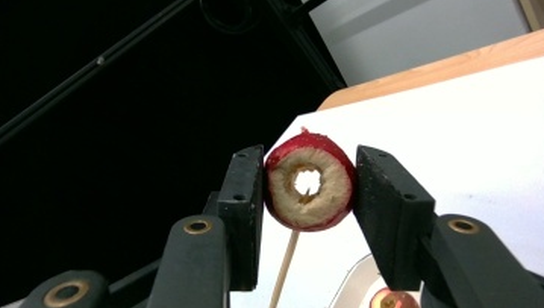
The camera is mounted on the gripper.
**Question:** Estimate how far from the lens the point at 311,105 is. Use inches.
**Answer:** ~61.5 in

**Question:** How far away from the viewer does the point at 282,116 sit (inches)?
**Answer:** ~58.6 in

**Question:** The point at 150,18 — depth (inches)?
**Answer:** ~47.1 in

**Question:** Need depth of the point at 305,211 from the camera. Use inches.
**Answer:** ~3.4 in

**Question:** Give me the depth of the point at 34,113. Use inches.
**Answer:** ~40.5 in

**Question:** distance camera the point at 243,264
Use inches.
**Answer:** ~2.9 in

